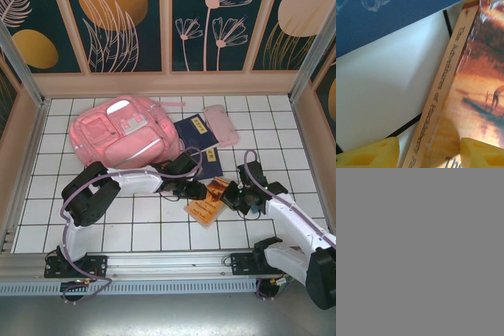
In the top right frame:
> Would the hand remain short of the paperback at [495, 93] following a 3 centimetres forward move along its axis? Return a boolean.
False
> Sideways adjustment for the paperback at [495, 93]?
4.1 centimetres right
